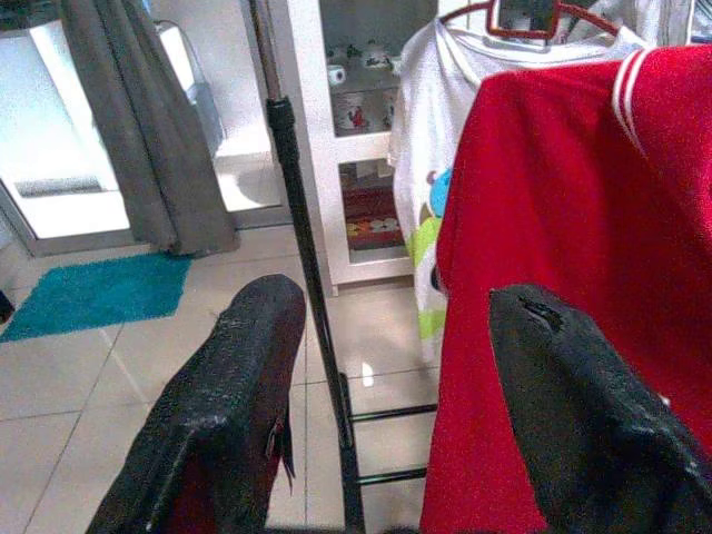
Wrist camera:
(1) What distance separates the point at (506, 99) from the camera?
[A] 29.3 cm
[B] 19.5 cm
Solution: [A]
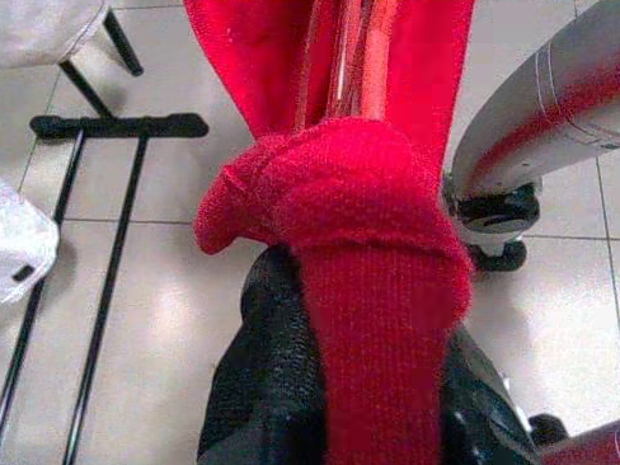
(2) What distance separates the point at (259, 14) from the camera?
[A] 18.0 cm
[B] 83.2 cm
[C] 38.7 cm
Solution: [A]
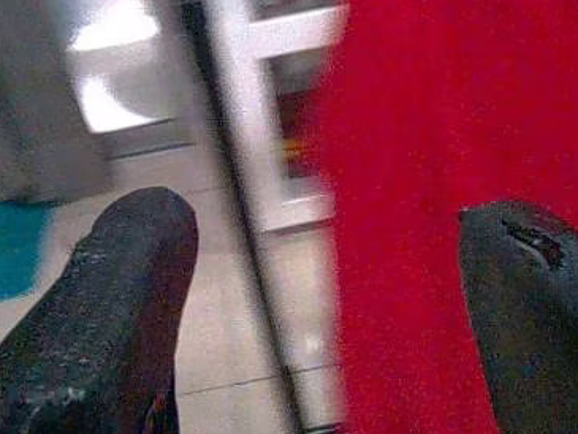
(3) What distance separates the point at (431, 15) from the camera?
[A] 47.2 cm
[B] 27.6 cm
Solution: [B]
